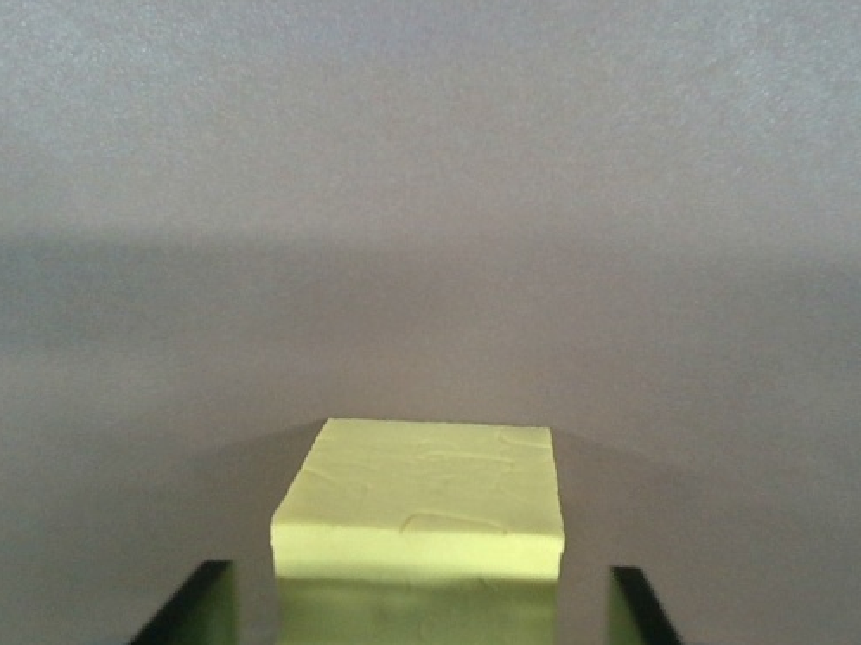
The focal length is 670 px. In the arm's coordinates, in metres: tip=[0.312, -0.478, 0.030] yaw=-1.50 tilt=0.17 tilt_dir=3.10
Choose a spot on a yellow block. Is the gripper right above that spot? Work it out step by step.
Yellow block: pixel (419, 530)
Going straight down, the gripper lands at: (423, 604)
Gap right in the image ≈ 0.001 m
Gap up in the image ≈ 0.032 m
Image right, in the arm's axes = (cos(yaw), sin(yaw)) = (cos(-1.50), sin(-1.50)) = (0.071, -0.997)
Image up, in the arm's axes = (-sin(yaw), cos(yaw)) = (0.997, 0.071)
Move = gap right * image right + gap up * image up = 0.001 * (0.071, -0.997) + 0.032 * (0.997, 0.071) = (0.032, 0.001) m
Goal = tip + move = (0.312, -0.478) + (0.032, 0.001) = (0.344, -0.477) m
Length of the move = sqrt(0.032^2 + 0.001^2) = 0.032 m
Lined up (within 0.02 m)? 0.032 >= 0.02, so no
